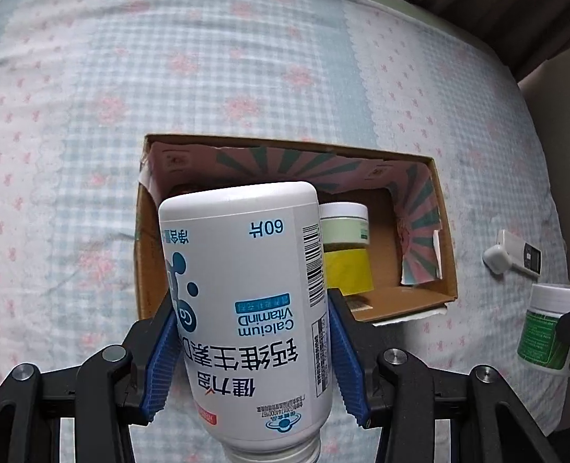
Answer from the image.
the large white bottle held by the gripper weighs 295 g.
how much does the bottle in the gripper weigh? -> the bottle in the gripper weighs 295 g.
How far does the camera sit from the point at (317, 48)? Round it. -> 0.46 m.
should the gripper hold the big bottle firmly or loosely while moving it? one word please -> firmly
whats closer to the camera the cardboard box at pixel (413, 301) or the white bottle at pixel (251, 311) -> The white bottle.
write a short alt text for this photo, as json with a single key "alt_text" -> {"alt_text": "a gripper with blue fingers holding a large white bottle over an open cardboard box on a patterned cloth"}
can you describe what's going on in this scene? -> a black gripper with blue fingertips is holding a big white bottle with chinese writing above an open box with a pink and green striped lining. the box already has a smaller container with a white lid in it. everything sits on a pale cloth with checks and flowers, and a green-labelled bottle and a small white device are off to the right.
